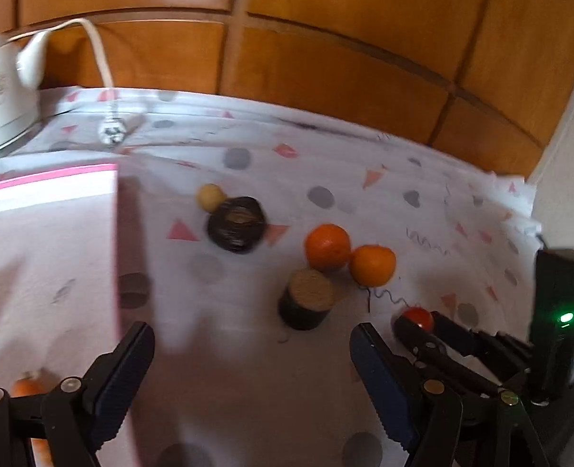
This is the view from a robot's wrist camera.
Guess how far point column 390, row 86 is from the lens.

approx. 42.2 cm

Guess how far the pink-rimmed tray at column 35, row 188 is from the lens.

approx. 19.1 cm

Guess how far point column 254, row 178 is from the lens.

approx. 30.6 cm

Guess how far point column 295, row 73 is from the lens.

approx. 40.1 cm

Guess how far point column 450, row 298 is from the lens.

approx. 26.7 cm

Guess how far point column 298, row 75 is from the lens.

approx. 40.3 cm

